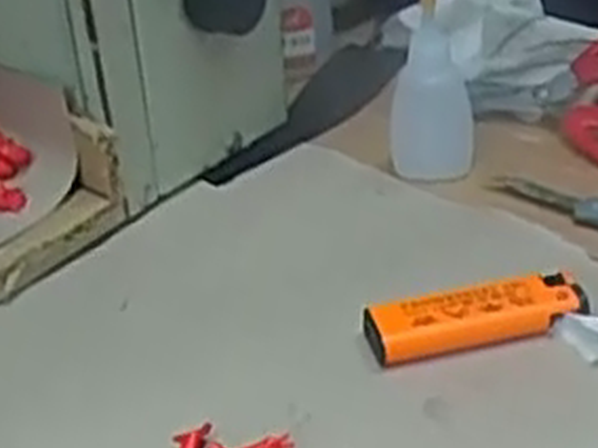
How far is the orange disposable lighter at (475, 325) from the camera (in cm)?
45.3
